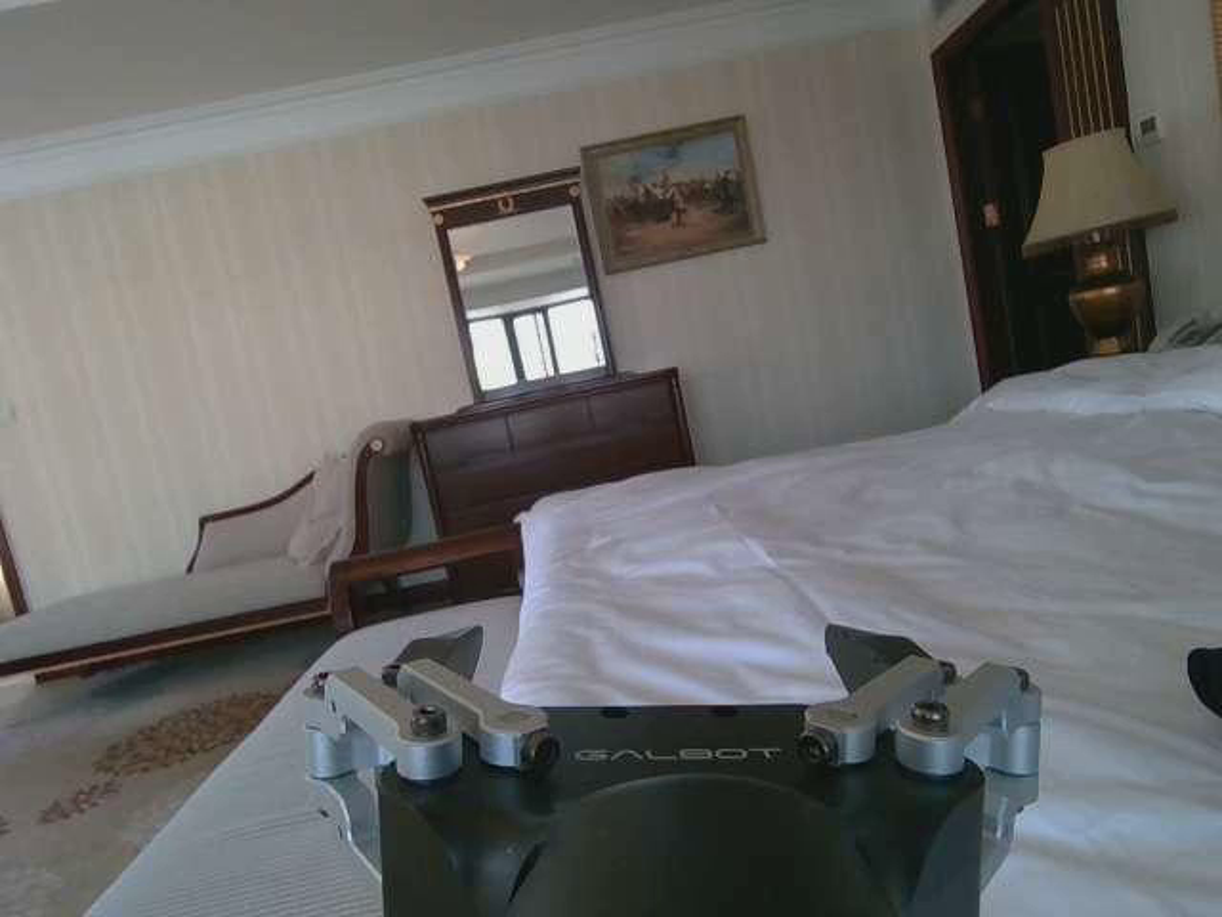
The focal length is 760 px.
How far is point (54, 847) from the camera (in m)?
1.893
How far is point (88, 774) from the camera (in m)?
2.330
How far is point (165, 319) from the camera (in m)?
3.535
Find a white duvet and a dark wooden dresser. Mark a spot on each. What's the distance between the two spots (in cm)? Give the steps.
White duvet: at (1041, 539), depth ≈ 75.1 cm
Dark wooden dresser: at (493, 457), depth ≈ 319.7 cm
Offset in the image plane ≈ 95.0 cm
Depth offset = 319.7 − 75.1 = 244.6 cm
Straight-line distance = √(offset in the image plane² + depth offset²) = √(95.0² + 244.6²) = 262.4 cm
